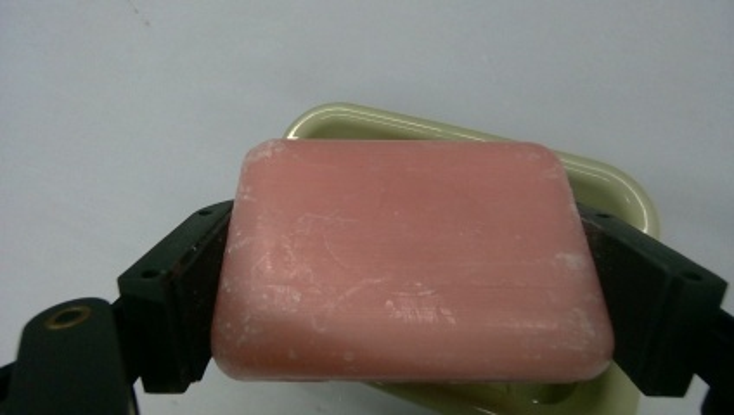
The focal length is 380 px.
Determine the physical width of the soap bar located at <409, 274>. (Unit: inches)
roughly 2.0 in
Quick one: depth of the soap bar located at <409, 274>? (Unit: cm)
roughly 7.0 cm
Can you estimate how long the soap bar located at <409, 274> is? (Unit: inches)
roughly 2.8 in
